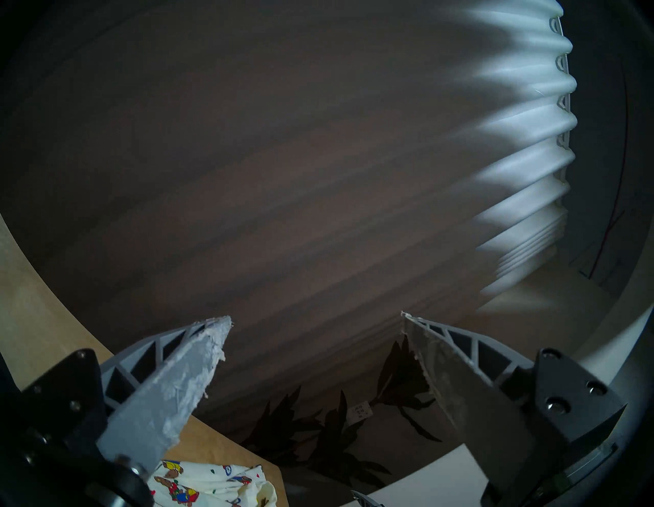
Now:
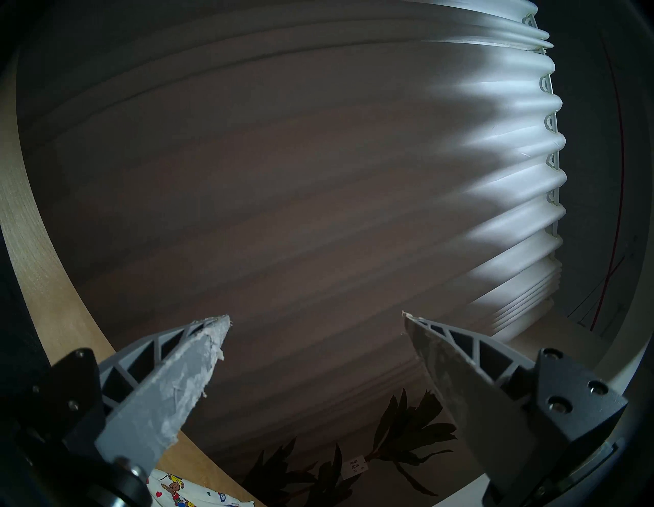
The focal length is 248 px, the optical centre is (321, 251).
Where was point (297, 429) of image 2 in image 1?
[301, 377]
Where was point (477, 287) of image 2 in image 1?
[483, 231]
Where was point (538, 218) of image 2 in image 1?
[548, 161]
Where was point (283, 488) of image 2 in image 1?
[291, 437]
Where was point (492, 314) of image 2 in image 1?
[497, 259]
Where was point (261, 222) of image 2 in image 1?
[250, 163]
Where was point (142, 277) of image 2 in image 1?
[124, 234]
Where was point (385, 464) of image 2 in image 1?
[389, 409]
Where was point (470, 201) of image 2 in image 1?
[483, 138]
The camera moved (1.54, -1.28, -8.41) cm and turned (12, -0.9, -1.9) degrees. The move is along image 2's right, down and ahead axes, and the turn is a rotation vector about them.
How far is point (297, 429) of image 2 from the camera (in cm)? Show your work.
Same point in image 1: (301, 377)
Lens distortion: too large to triangulate
Depth: about 118.3 cm
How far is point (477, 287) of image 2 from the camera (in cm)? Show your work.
Same point in image 1: (483, 231)
Lens distortion: too large to triangulate
Depth: about 129.7 cm
